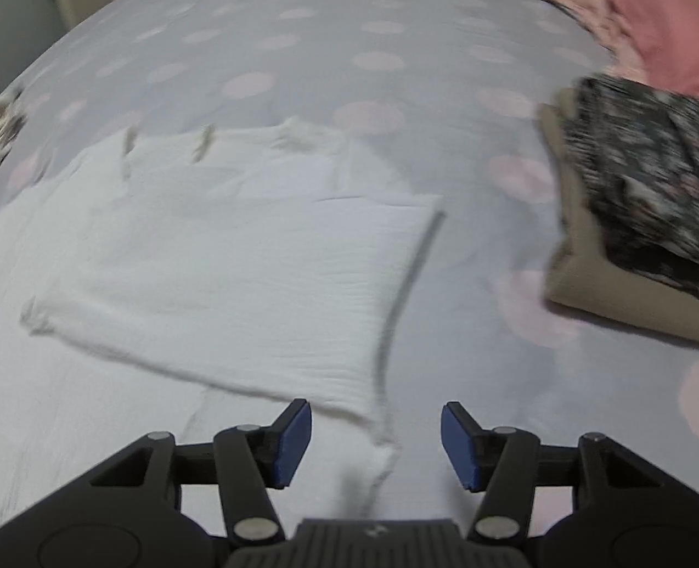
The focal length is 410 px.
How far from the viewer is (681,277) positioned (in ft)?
0.791

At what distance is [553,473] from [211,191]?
36.1cm

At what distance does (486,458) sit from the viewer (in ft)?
0.291

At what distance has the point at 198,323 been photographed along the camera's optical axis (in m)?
0.285

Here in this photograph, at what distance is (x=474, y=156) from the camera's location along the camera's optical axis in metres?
0.385

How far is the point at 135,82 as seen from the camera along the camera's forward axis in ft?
1.780

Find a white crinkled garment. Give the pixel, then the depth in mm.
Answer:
(232, 251), 321 mm

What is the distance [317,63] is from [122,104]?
0.964 ft

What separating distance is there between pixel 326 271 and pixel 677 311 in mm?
275

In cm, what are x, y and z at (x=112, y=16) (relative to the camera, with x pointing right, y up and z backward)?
(-72.0, 81.0, -87.9)

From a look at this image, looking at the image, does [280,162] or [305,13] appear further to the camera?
[305,13]

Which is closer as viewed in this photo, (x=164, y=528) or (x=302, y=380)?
(x=164, y=528)

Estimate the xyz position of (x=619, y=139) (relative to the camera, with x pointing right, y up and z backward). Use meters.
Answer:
(0.218, 0.125, -0.270)

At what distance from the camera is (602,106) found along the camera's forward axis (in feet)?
0.920

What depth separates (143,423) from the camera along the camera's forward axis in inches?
9.64

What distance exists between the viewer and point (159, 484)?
0.222 ft

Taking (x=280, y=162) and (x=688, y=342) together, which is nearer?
(x=688, y=342)

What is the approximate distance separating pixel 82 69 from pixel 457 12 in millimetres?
763
